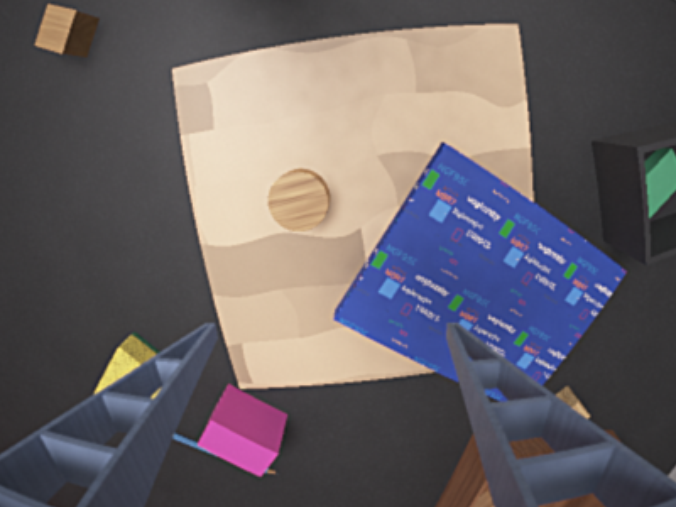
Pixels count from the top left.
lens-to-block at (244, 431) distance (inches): 14.4
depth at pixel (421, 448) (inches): 16.7
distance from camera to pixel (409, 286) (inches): 13.4
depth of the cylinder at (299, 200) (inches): 12.8
